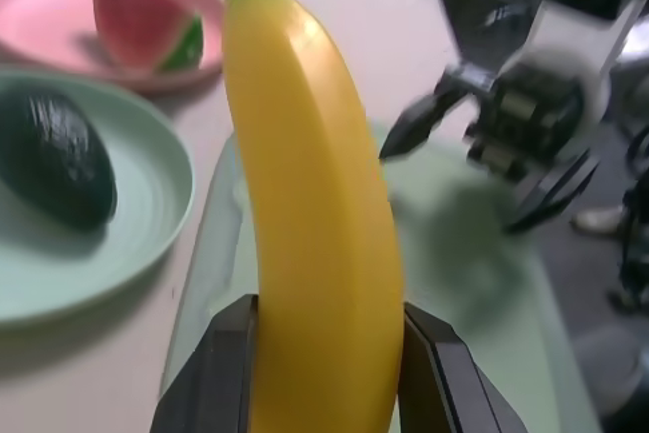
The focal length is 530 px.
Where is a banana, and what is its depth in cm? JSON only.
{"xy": [329, 328], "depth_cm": 10.6}
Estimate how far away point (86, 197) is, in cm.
27.1
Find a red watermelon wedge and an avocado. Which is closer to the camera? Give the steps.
Red watermelon wedge: at (144, 27), depth ≈ 36.3 cm
Avocado: at (38, 143), depth ≈ 26.3 cm
Depths: 26.3 < 36.3
Closer to the camera: avocado
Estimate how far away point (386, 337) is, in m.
0.107
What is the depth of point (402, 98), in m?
0.430
